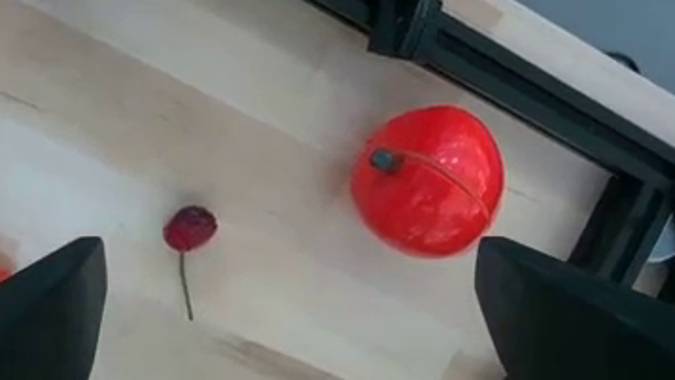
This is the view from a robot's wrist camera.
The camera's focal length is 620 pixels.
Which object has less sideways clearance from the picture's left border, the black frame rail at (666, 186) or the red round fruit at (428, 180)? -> the red round fruit
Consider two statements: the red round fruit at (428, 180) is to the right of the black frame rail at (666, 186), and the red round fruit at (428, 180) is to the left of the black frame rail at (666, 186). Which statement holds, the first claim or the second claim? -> the second claim
